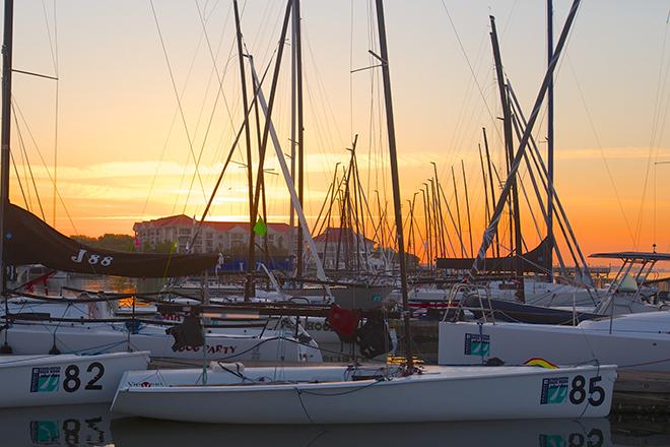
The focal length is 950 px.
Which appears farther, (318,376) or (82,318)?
(82,318)

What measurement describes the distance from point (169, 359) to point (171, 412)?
11.2 feet

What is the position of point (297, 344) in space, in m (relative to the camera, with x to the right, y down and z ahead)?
(-0.75, 2.45, 19.08)

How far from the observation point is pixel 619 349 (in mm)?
17547

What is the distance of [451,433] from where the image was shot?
14.5 m

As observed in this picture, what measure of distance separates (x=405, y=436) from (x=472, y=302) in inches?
468

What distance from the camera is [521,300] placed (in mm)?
27281

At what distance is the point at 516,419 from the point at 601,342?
3447 millimetres

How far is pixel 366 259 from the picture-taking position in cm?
5100

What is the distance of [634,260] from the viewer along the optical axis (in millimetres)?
19703

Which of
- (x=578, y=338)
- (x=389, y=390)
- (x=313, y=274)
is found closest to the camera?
(x=389, y=390)

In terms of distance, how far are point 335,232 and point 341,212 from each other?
1870 cm

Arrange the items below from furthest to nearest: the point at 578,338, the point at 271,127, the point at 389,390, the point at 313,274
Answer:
the point at 313,274, the point at 271,127, the point at 578,338, the point at 389,390

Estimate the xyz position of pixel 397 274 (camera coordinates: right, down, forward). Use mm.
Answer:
(2563, 2105, 38812)

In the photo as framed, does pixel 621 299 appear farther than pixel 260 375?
Yes

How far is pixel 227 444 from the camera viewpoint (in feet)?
45.5

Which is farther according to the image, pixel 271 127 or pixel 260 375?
pixel 271 127

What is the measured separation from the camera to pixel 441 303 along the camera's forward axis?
34.2 metres

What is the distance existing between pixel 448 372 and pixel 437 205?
51.4 meters

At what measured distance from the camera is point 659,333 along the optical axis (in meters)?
17.6

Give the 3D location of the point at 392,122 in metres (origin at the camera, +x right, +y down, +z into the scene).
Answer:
(0.93, -1.64, 15.30)

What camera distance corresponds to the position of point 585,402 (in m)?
15.3

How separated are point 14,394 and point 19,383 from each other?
7.9 inches
